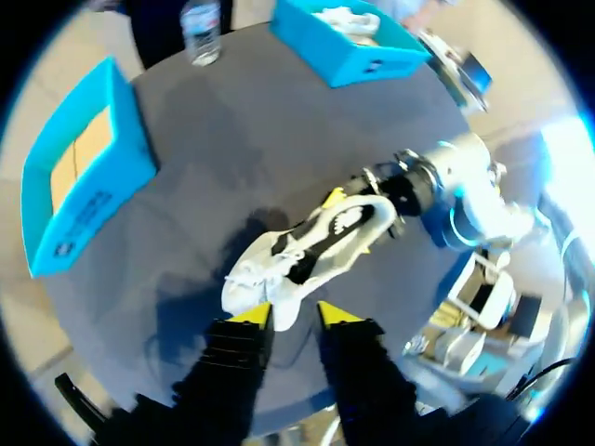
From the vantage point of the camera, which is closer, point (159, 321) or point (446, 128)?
point (159, 321)

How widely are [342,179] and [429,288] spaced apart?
0.359 m

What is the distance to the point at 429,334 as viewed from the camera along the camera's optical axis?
4.521 feet

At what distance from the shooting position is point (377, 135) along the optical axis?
388mm

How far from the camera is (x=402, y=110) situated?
0.417 meters

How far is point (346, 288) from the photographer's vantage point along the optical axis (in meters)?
0.354

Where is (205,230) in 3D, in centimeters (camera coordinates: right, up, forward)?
(-15.0, -0.6, 30.4)

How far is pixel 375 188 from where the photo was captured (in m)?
0.301

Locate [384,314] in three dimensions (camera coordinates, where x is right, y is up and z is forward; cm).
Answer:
(19.5, -19.2, 37.3)

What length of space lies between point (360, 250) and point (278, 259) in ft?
0.379

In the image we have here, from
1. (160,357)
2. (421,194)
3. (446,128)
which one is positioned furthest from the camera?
(446,128)

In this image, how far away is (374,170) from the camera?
14.94 inches

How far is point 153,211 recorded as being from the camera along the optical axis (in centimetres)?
28.2

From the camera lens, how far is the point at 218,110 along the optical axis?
31.2 cm

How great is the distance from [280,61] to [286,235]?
0.413 m

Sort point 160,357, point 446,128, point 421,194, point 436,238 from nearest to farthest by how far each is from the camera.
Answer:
point 421,194, point 160,357, point 436,238, point 446,128

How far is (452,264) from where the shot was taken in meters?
0.433

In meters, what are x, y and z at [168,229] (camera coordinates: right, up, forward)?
(-0.219, -0.004, 0.289)

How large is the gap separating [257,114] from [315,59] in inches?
8.24

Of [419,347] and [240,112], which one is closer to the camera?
[240,112]

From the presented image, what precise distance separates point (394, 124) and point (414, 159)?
0.586ft

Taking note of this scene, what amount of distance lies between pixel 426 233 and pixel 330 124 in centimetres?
34.1

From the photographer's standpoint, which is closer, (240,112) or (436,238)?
(240,112)
